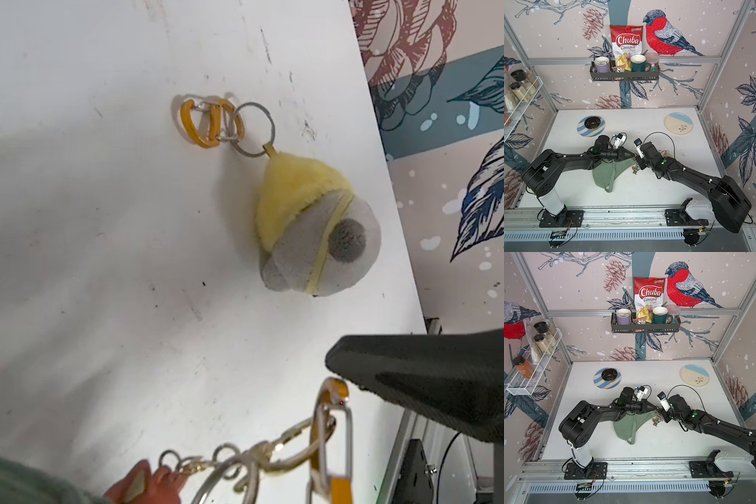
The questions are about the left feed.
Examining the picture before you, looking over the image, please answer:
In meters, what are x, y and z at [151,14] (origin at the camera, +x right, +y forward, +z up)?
(-0.044, 0.257, 0.104)

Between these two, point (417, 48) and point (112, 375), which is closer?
point (112, 375)

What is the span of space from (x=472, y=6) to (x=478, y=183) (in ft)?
0.602

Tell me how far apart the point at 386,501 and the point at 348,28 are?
0.421m

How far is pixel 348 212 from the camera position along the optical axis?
270 mm

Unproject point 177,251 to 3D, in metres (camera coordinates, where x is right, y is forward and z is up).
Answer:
(-0.032, 0.242, 0.000)

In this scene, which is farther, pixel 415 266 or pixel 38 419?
pixel 415 266

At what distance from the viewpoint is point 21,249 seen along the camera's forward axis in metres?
0.180

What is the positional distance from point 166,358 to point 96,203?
66mm

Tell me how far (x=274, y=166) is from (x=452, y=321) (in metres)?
0.469

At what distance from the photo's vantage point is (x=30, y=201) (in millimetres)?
186

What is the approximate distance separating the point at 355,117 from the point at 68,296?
1.195 feet

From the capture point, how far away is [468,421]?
0.132 meters

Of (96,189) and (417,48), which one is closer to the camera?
(96,189)

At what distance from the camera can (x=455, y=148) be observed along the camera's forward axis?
58.2 centimetres

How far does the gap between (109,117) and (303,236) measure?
4.22 inches

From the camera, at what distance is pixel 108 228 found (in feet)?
0.694

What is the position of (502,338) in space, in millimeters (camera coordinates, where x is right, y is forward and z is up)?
(65, 120, -21)

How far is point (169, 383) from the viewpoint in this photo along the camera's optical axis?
22.3 centimetres

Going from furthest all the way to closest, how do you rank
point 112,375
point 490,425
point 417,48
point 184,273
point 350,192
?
1. point 417,48
2. point 350,192
3. point 184,273
4. point 112,375
5. point 490,425

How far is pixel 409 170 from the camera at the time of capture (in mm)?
619

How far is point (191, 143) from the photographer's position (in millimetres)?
264

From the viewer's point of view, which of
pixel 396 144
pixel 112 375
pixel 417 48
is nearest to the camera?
pixel 112 375
